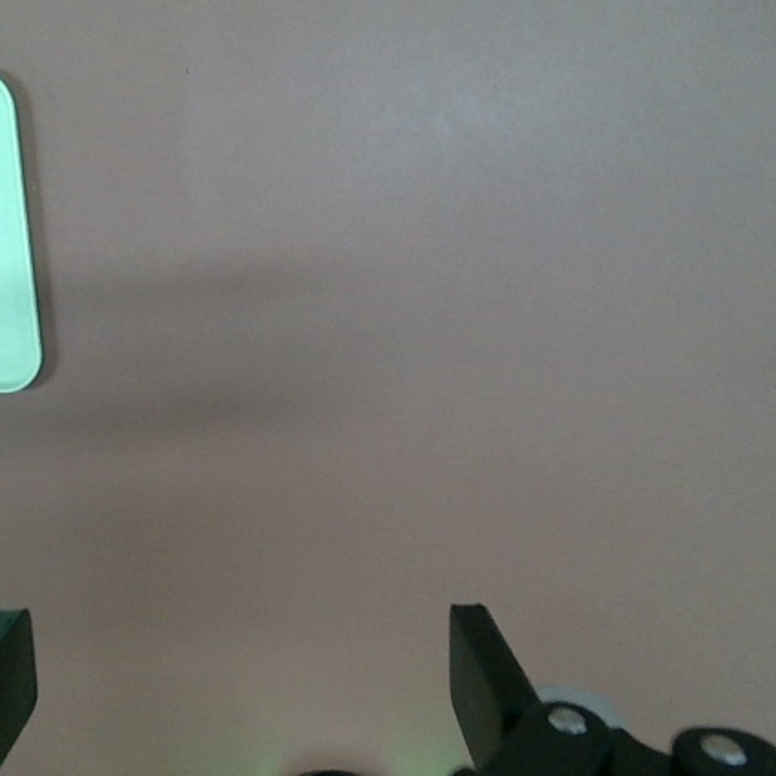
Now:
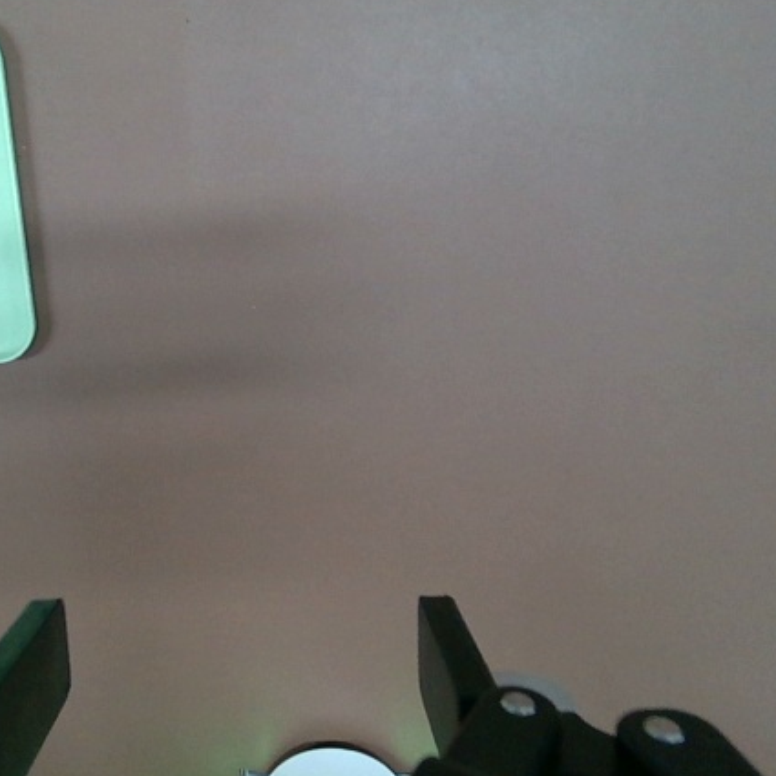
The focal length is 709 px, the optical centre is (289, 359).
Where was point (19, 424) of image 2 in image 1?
[24, 454]
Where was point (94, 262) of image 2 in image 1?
[98, 296]
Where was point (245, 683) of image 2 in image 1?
[245, 712]
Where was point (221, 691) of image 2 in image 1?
[222, 720]
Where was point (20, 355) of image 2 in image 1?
[26, 385]
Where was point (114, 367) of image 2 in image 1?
[116, 398]
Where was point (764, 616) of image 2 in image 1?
[756, 637]
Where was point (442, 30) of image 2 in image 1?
[425, 77]
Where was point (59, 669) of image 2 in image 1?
on the gripper
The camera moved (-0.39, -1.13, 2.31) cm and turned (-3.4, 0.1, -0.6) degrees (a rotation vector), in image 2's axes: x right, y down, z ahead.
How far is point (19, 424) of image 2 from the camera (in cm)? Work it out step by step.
Match in image 1: (24, 454)
Lens distortion: small
Corrected for the turn = (24, 454) rotated by (3.4, -0.1, 0.6) degrees = (23, 409)
Disparity in y = 409 - 424 = -15 px
Pixels from centre = 409 - 359 = 50 px
Depth = (focal length * move down - pixels from centre * move ahead) / disparity = (709 * (-1.13) - 50 * 2.31) / (-15) = (-801.17 - 115.5) / (-15) = -916.67 / (-15) = 61.1 cm
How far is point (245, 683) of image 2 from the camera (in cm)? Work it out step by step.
Match in image 1: (245, 712)
Lens distortion: small
Corrected for the turn = (245, 712) rotated by (3.4, -0.1, 0.6) degrees = (242, 661)
Disparity in y = 661 - 683 = -22 px
Pixels from centre = 661 - 359 = 302 px
Depth = (focal length * move down - pixels from centre * move ahead) / disparity = (709 * (-1.13) - 302 * 2.31) / (-22) = (-801.17 - 697.62) / (-22) = -1498.79 / (-22) = 68.1 cm
